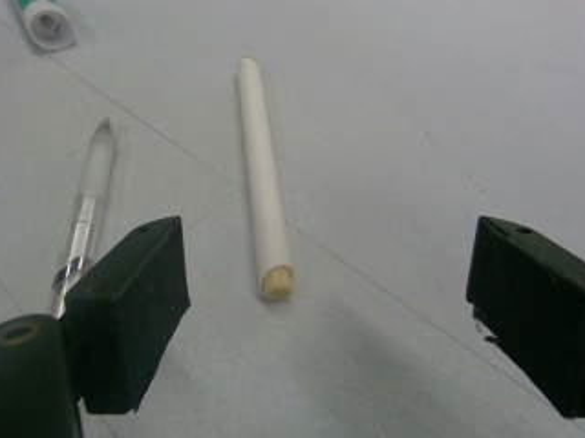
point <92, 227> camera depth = 16.4 centimeters
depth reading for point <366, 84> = 22.5 centimeters
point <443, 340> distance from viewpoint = 13.6 centimeters
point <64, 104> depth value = 21.6 centimeters
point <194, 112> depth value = 21.1 centimeters
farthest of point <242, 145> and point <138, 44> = point <138, 44>
